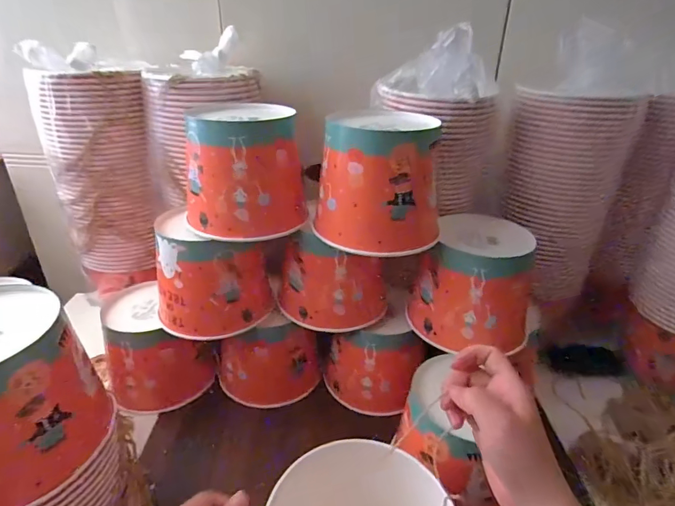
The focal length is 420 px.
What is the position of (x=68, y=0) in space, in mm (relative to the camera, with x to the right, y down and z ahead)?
(-981, -921, 1520)

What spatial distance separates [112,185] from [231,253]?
0.867 feet

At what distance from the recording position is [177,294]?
535 mm

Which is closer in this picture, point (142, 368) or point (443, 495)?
point (443, 495)

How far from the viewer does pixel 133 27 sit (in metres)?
1.704

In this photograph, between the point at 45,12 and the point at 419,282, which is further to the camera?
the point at 45,12

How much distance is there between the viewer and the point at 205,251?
51.2cm

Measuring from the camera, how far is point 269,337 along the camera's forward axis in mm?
607

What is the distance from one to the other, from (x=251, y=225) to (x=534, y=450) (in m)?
0.358

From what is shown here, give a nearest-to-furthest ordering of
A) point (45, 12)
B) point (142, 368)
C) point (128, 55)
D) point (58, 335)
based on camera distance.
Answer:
point (58, 335) → point (142, 368) → point (45, 12) → point (128, 55)

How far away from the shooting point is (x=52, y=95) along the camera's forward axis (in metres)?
0.564

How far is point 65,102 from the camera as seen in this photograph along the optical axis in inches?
22.42

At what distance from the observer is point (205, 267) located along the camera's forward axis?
51.7 centimetres

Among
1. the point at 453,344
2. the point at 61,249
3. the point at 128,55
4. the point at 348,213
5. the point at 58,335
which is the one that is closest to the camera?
the point at 58,335

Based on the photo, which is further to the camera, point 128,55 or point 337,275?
point 128,55

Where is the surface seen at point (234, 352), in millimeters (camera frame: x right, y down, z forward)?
(-151, 146, 619)

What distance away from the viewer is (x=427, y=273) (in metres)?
0.547

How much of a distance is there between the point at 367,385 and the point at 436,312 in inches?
6.10

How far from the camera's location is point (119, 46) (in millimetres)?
1712

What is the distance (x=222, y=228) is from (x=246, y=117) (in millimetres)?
143

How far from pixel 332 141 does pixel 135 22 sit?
1.690 m

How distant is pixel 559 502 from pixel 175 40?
202.7 centimetres

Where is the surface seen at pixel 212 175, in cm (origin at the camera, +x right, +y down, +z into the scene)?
(-14.2, -8.8, 47.7)
